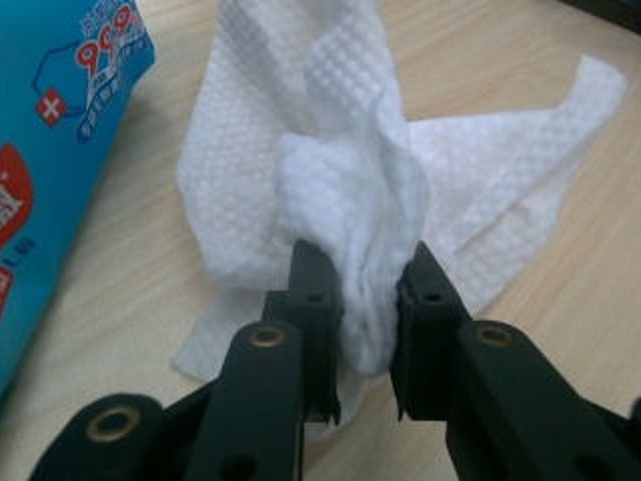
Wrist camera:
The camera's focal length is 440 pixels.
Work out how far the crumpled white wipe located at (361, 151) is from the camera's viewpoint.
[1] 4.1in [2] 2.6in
1

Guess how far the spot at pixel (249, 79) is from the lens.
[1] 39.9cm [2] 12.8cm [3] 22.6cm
2

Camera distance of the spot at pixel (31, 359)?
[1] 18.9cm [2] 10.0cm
2

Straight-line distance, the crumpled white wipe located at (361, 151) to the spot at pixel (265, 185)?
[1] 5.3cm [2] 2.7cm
2

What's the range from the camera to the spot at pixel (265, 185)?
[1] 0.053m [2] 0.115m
2

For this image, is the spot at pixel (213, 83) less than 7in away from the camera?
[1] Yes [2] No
1

